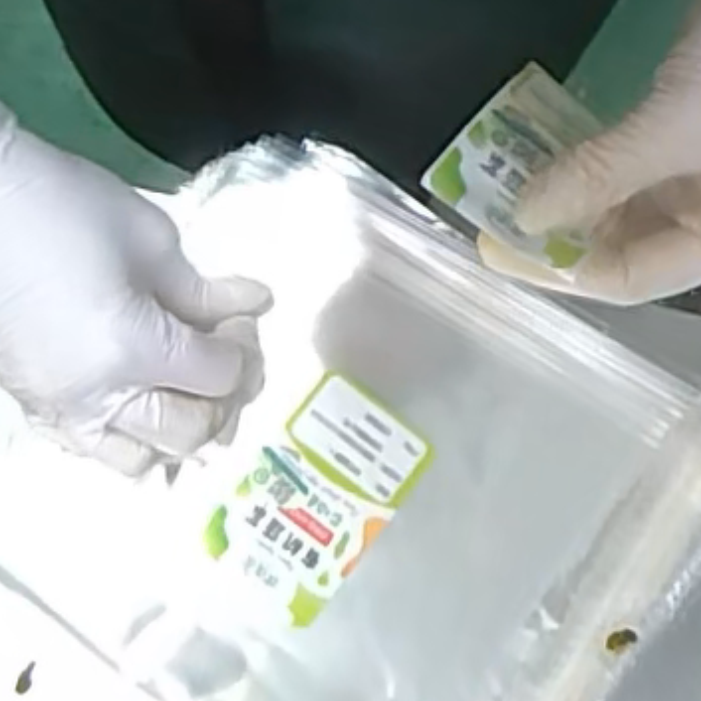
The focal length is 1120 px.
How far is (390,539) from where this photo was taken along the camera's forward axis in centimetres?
40.2

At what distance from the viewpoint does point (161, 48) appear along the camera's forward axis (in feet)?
1.659

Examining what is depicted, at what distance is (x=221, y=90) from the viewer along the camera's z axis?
525 mm

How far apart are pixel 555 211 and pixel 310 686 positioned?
0.185 metres

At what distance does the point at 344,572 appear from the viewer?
0.395m

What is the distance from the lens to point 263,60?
490mm

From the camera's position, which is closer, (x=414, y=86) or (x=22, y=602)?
(x=22, y=602)

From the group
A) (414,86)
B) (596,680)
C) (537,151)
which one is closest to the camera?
(537,151)

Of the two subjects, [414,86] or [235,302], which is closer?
[235,302]

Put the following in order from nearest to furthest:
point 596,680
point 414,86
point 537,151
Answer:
1. point 537,151
2. point 596,680
3. point 414,86

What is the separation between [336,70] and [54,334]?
0.660ft

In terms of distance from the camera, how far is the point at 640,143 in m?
0.302

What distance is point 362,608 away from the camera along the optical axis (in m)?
0.395

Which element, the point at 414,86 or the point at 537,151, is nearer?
the point at 537,151

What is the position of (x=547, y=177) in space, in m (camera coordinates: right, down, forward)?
(0.056, -0.049, 0.315)

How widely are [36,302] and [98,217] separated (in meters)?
0.032

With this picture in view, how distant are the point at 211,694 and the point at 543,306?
180 mm

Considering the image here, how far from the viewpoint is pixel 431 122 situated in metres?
0.501

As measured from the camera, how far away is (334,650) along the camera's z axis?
0.393m

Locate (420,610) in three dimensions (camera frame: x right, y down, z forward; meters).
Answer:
(0.024, 0.090, 0.395)

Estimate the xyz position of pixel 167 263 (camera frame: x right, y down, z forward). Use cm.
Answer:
(-6.0, -2.9, 36.8)

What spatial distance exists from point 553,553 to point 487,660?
4.3 cm

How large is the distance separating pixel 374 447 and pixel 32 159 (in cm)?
15.1
